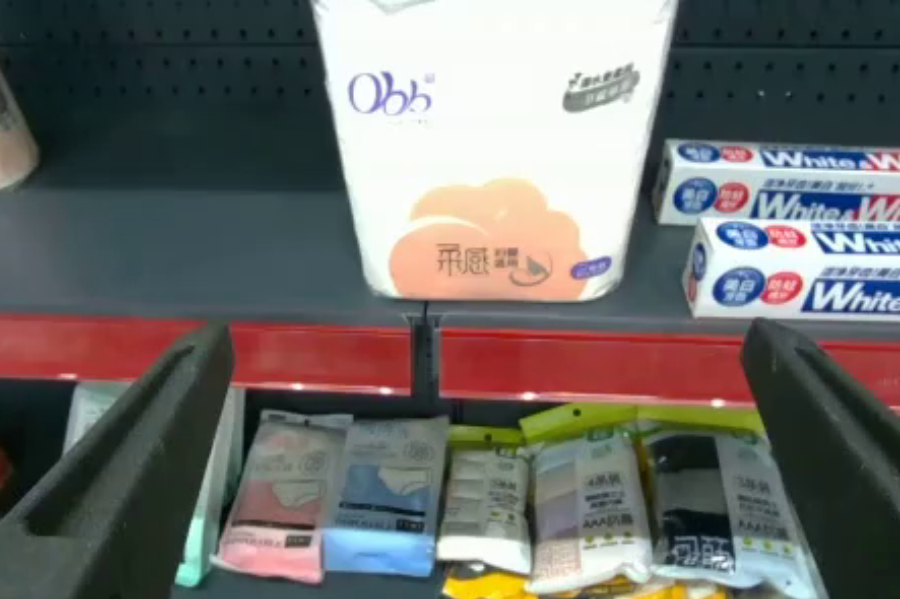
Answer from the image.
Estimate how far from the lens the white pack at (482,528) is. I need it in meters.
0.711
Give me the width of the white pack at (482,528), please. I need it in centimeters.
8.7
